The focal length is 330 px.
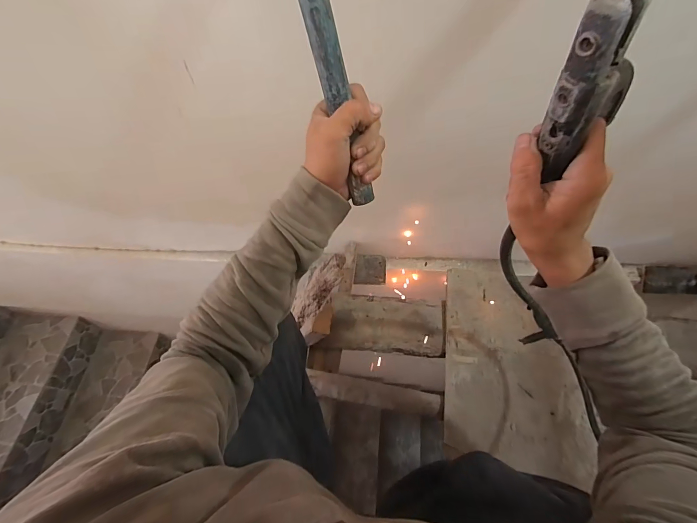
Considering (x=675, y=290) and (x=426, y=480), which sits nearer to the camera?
(x=426, y=480)

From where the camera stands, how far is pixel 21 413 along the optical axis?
1.547m

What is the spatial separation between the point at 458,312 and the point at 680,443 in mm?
479

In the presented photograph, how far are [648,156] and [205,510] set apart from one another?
0.993 m

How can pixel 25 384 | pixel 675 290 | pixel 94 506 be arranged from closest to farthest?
pixel 94 506 → pixel 675 290 → pixel 25 384

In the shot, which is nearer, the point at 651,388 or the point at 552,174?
the point at 552,174

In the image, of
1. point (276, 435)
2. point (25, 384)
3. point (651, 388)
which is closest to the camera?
point (651, 388)

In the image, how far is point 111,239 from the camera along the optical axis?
1.049 m

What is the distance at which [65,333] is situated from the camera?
5.596ft

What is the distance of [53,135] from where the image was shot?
82.1 centimetres

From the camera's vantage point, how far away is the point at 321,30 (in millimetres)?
293

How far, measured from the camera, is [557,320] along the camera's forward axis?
343 millimetres

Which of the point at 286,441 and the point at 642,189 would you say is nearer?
the point at 286,441

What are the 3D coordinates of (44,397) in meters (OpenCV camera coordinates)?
(-1.482, 0.663, 1.619)

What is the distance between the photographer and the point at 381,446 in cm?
245.6

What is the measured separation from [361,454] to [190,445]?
7.752 ft

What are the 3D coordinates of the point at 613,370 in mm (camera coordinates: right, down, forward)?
(260, 107, 326)

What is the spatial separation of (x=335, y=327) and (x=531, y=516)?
1.790 feet

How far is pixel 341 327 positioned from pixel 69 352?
5.697 feet

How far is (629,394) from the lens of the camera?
0.323 m

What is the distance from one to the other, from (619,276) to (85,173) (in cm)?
117.6

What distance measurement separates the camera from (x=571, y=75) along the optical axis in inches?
8.64

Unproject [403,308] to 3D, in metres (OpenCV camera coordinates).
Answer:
(0.131, 0.114, 0.802)
